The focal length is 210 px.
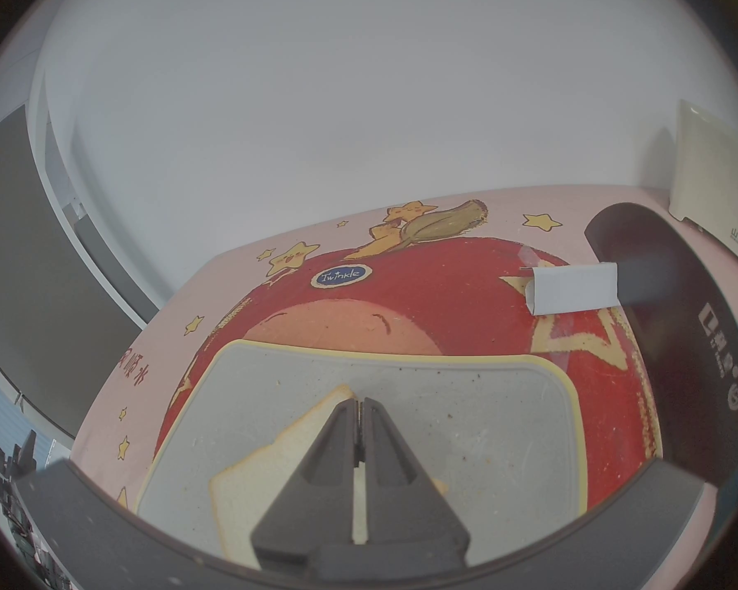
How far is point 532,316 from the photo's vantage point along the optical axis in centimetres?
11.3

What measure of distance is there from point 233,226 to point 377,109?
0.370m

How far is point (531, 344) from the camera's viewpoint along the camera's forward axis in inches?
3.97

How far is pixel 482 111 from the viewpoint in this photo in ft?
0.655

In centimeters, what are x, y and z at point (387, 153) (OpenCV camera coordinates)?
(2.7, -19.8, 26.7)

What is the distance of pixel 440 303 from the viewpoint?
5.74 inches

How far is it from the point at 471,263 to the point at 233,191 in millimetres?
429

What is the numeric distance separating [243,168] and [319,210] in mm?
165

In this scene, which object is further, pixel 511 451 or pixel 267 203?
pixel 267 203

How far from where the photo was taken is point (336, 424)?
7.1 centimetres

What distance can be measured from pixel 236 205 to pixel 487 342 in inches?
18.53

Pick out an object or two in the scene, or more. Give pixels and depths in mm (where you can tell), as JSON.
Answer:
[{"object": "white tag", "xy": [572, 287]}, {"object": "bread", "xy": [280, 471], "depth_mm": 79}]

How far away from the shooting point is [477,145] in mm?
232

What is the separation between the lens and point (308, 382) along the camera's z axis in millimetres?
125

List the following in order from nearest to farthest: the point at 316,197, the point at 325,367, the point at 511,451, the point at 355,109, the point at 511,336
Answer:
the point at 511,451
the point at 511,336
the point at 325,367
the point at 355,109
the point at 316,197

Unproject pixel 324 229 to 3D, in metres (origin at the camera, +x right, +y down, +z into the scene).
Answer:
(-0.070, -0.104, 0.328)

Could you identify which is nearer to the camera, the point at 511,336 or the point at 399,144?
the point at 511,336

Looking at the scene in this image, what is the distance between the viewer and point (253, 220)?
0.389 meters
